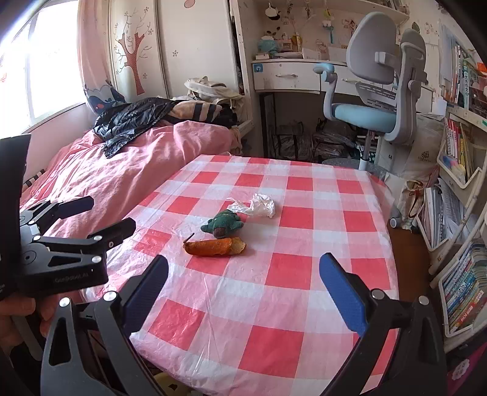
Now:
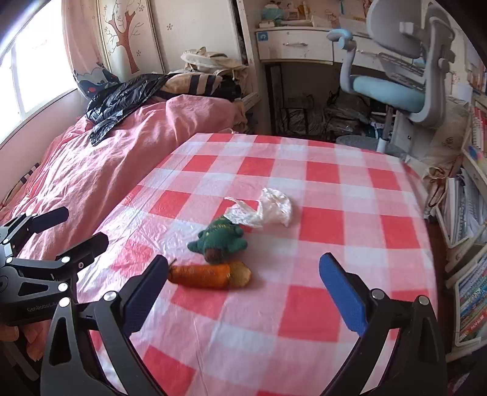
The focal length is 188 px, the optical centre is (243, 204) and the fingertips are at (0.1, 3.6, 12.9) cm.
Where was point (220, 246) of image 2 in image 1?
[225, 225]
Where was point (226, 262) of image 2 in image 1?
[229, 237]
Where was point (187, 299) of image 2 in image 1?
[199, 264]
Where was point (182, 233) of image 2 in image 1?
[194, 223]
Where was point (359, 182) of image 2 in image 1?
[329, 189]
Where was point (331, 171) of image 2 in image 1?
[306, 183]
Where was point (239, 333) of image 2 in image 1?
[238, 284]
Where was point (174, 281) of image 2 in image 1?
[190, 251]
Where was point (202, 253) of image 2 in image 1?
[211, 232]
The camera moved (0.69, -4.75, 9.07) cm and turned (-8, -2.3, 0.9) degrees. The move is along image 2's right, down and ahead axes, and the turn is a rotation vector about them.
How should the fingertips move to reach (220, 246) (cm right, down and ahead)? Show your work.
Match in image 1: (225, 225)
Lens distortion: small
Without the rotation = (225, 225) rotated by (8, 2.3, -0.9) degrees = (233, 199)
Parallax in y = 199 − 246 = -47 px
Pixels from centre = 199 − 204 = -5 px
Depth = (focal length × move down − pixels from centre × move ahead) / parallax = (188 × (-4.75) − (-5) × 9.07) / (-47) = (-893 − (-45.35)) / (-47) = -847.65 / (-47) = 18.0 cm
Right of the camera = (x − centre x) × depth / focal length = (220 − 243) × 18.0 / 188 = -2.2 cm
Down from the camera = (y − centre y) × depth / focal length = (246 − 204) × 18.0 / 188 = 4.0 cm
From the fingertips = (right, down, depth) − fingertips = (-2.2, 4.0, 18.0) − (0.1, 3.6, 12.9) = (-2.3, 0.4, 5.1) cm
Between the fingers? no
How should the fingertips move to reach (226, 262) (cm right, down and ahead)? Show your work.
Match in image 1: (229, 237)
Lens distortion: small
Without the rotation = (229, 237) rotated by (8, 2.3, -0.9) degrees = (237, 211)
Parallax in y = 211 − 262 = -51 px
Pixels from centre = 211 − 204 = 7 px
Depth = (focal length × move down − pixels from centre × move ahead) / parallax = (188 × (-4.75) − 7 × 9.07) / (-51) = (-893 − 63.49) / (-51) = -956.49 / (-51) = 18.8 cm
Right of the camera ≈ -1.7 cm
Down from the camera ≈ 6.0 cm
From the fingertips = (right, down, depth) − fingertips = (-1.7, 6.0, 18.8) − (0.1, 3.6, 12.9) = (-1.8, 2.4, 5.9) cm
Between the fingers? no
